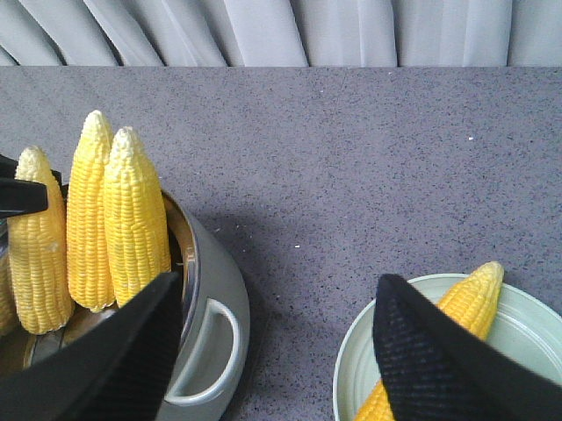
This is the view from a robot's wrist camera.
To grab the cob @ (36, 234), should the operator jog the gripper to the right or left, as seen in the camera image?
left
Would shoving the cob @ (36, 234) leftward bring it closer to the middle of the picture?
no
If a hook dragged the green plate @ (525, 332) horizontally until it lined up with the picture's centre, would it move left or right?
left
